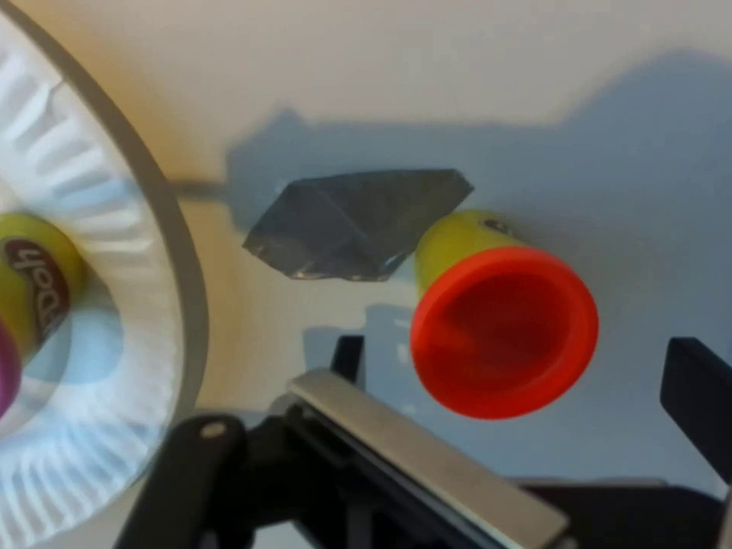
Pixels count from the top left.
What's the camera's distance to the red-lidded tub at 496,321? (in inches) 5.7
What's the camera's distance to the grey scrap at 358,224? (in inches) 7.4
What's the camera's distance to the spot at pixel 457,380? (in inches) 5.8
